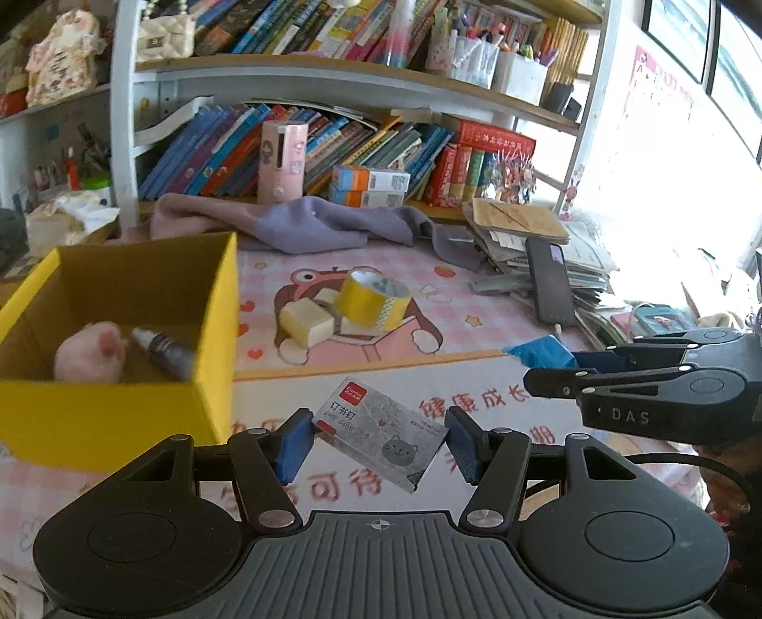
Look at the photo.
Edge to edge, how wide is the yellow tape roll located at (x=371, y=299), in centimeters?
Around 7.9 cm across.
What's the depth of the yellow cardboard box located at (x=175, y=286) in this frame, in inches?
It's roughly 13.6 in from the lens.
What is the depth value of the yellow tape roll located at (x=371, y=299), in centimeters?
That's 39.0 cm.
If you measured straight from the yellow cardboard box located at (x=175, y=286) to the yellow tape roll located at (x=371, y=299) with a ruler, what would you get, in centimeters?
approx 22.3 cm
